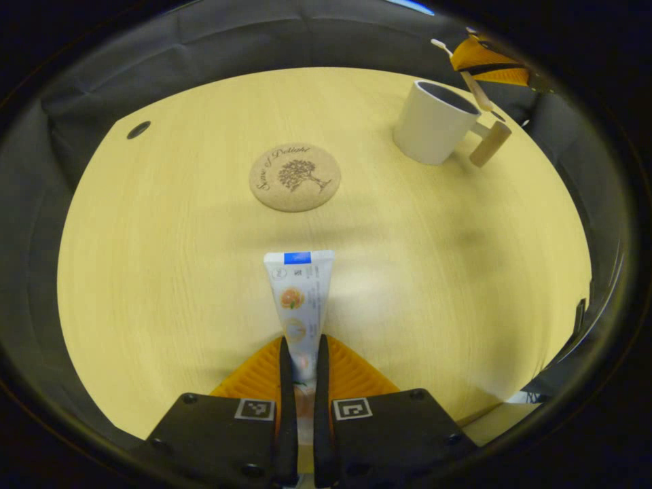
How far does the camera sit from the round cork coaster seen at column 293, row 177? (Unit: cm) 18.8 cm
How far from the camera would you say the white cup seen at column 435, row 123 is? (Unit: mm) 159 mm
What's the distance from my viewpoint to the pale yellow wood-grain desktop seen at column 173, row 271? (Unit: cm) 15.1 cm
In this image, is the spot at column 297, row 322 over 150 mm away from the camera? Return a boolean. false
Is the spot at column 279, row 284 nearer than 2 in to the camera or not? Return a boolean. false
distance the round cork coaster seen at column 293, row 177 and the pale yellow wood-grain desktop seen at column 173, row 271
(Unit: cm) 14.5 cm
